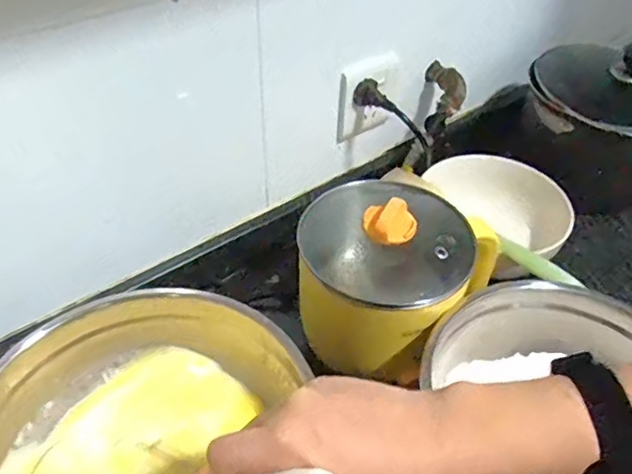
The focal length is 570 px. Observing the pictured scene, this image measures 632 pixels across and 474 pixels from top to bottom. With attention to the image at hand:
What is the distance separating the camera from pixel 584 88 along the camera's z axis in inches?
29.67

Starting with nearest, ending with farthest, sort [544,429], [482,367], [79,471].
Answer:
[544,429]
[79,471]
[482,367]

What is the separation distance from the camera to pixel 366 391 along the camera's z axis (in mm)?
306

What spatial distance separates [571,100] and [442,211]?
311mm

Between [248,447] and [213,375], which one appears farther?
[213,375]

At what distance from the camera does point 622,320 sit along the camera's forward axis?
0.538 metres

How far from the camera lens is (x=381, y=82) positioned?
69.8 centimetres

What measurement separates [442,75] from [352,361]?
1.315 ft

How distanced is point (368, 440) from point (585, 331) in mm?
358

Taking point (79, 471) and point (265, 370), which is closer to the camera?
point (79, 471)

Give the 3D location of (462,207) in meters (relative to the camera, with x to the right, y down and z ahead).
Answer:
(0.205, -0.042, 0.802)

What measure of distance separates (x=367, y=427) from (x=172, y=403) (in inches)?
10.10

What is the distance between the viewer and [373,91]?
66.9 cm

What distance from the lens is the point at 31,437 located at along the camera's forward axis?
0.459m

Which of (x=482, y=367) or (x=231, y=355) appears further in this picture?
(x=482, y=367)

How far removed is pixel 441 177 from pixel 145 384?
0.493 m

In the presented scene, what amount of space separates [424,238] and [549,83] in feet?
1.149

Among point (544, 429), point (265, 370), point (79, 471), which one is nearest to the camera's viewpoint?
point (544, 429)

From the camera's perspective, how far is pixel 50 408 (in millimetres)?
474

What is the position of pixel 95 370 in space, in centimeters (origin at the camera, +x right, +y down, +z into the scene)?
(-19.2, 11.6, 49.8)

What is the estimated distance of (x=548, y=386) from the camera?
0.980ft

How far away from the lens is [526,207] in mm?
744

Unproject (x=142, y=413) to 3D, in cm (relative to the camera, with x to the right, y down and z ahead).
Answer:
(-14.5, 14.7, 47.9)
